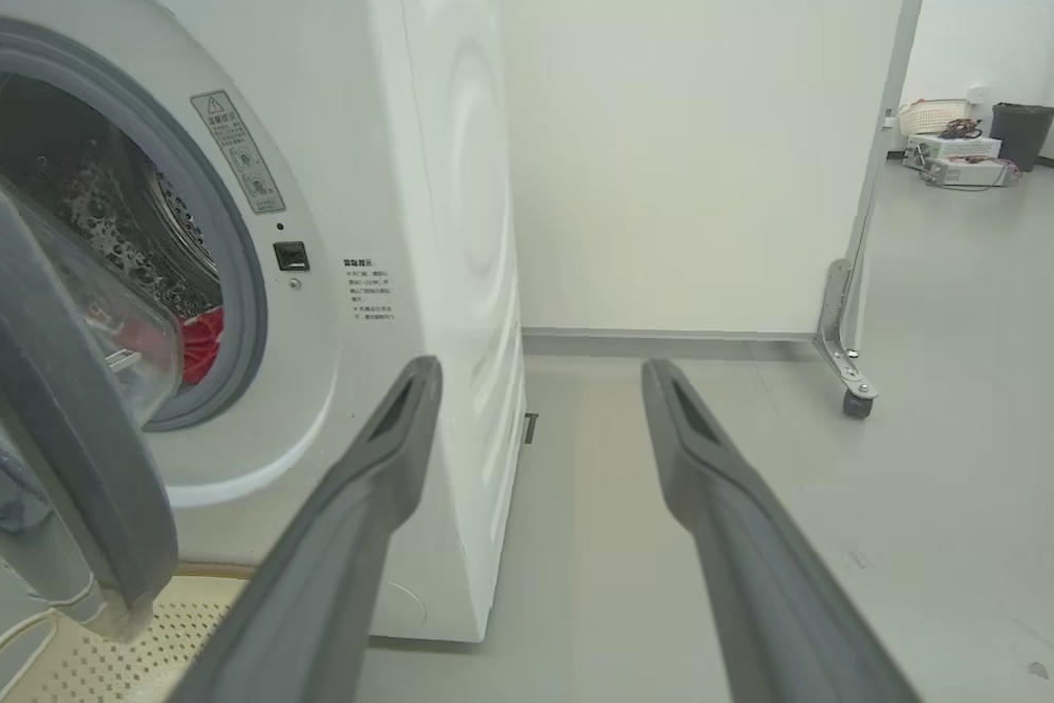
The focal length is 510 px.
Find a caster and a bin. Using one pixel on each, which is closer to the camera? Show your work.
Caster: at (858, 405), depth: about 85.6 cm
Bin: at (1019, 131), depth: about 234.8 cm
Depths: 85.6 < 234.8
Closer to the camera: caster
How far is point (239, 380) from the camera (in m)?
0.411
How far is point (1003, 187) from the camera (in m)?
2.207
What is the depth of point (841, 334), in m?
0.966
